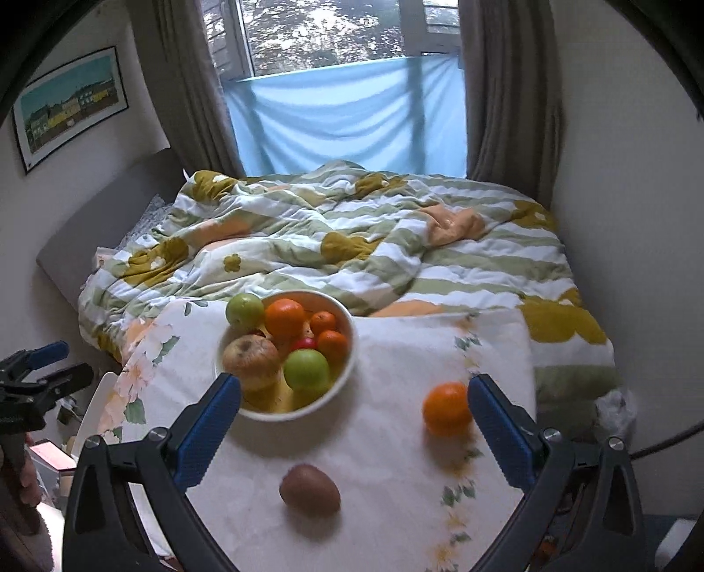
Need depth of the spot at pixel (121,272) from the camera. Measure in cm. Around 79.2 cm
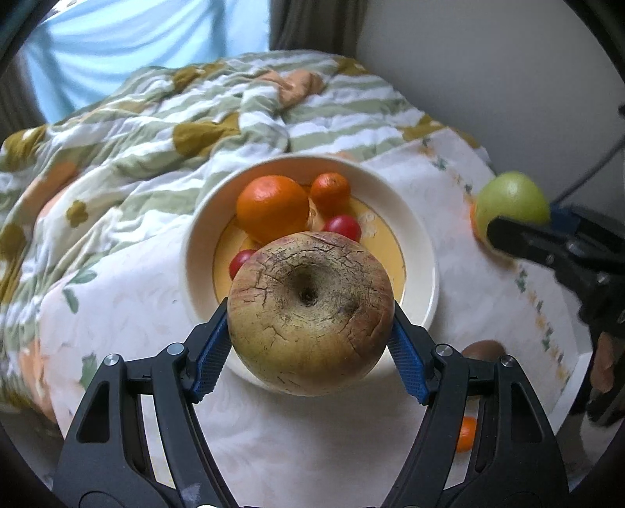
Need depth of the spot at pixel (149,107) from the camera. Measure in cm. Around 58.0 cm
